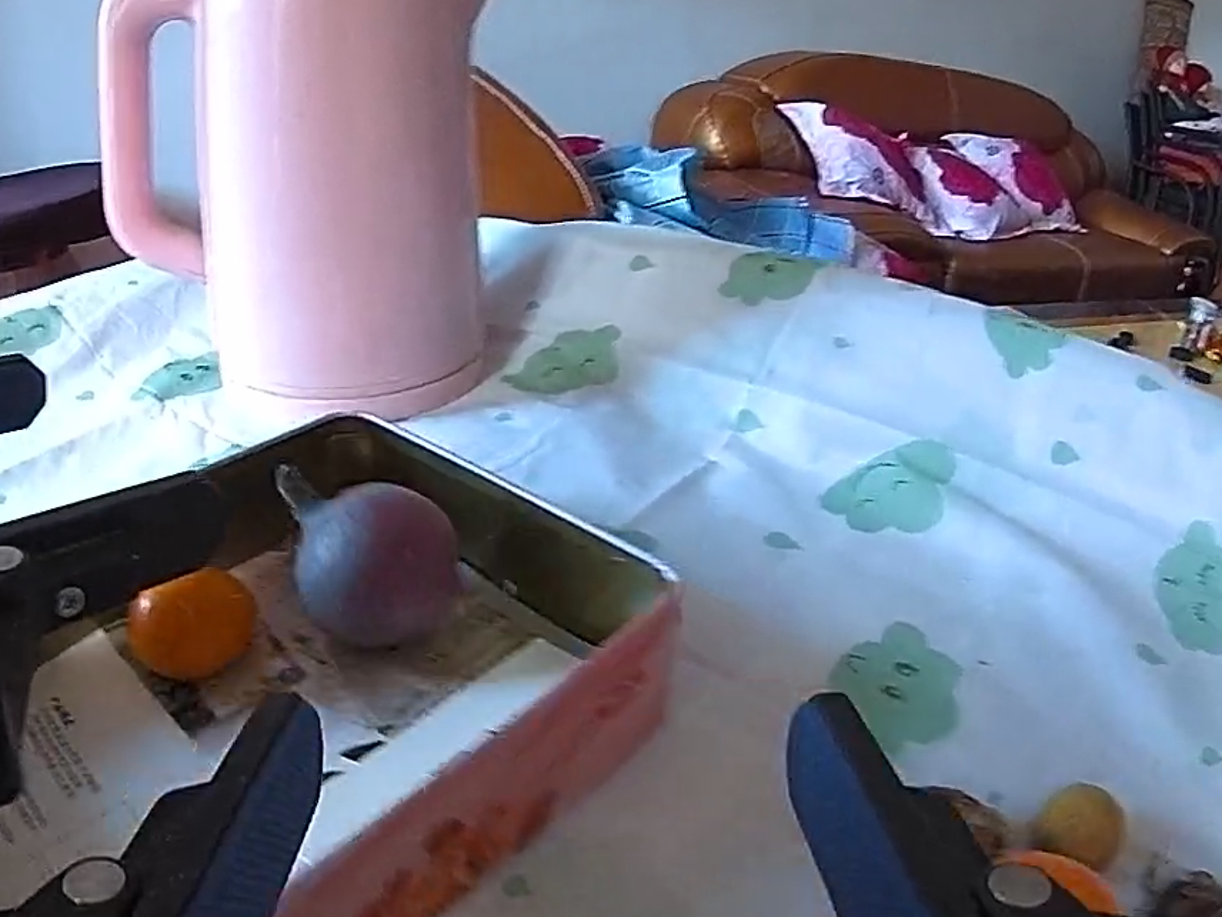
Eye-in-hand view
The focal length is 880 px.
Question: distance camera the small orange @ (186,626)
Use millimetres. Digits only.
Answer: 232

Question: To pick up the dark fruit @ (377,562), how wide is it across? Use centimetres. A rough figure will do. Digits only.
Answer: 5

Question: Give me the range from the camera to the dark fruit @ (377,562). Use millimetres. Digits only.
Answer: 242

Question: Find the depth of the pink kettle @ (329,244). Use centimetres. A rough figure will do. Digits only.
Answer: 36

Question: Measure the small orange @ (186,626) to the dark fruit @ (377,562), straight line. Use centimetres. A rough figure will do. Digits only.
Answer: 6

